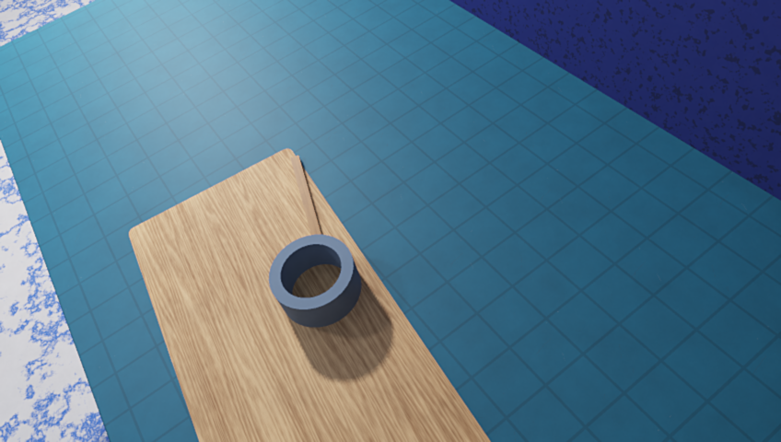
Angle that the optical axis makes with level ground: 53 degrees
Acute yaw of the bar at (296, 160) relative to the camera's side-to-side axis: 73 degrees
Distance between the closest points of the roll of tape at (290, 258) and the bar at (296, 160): 5 millimeters
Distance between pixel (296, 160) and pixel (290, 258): 205 millimeters
